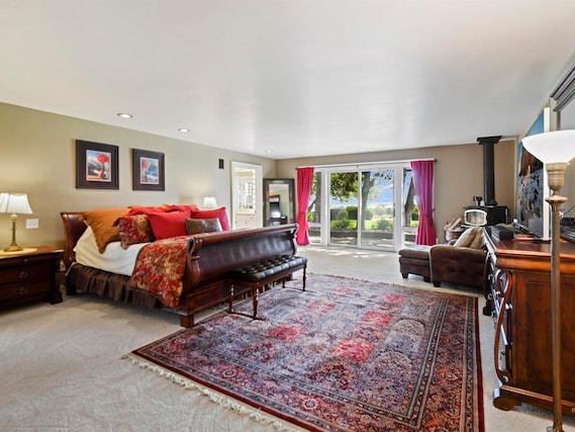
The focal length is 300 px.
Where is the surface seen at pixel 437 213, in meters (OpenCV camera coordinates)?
(3.33, -0.05, 6.47)

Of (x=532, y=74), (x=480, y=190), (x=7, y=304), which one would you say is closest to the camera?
(x=532, y=74)

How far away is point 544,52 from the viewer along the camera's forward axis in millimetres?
2303

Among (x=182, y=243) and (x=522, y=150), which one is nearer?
(x=182, y=243)

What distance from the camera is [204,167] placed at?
6.19m

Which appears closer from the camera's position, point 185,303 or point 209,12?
point 209,12

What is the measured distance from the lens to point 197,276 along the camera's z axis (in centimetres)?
296

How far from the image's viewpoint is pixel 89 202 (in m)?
4.42

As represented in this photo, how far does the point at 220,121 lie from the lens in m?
4.39

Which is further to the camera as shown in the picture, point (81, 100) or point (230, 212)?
point (230, 212)

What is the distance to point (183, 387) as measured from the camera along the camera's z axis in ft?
6.48

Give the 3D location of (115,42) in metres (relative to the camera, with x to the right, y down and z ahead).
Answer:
(-1.26, -1.27, 2.22)

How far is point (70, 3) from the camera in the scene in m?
1.78

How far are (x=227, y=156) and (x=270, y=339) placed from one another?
494cm

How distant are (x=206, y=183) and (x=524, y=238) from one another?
17.7ft

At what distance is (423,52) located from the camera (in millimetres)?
2304

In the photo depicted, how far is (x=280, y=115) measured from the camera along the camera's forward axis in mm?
4064

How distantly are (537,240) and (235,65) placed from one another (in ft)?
9.05

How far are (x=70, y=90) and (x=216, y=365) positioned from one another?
10.3 ft

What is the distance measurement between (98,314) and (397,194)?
6.11m

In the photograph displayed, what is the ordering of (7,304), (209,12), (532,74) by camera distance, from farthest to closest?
1. (7,304)
2. (532,74)
3. (209,12)

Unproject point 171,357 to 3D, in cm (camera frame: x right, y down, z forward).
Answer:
(-91, 111, 235)

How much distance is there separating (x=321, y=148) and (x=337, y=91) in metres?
3.43
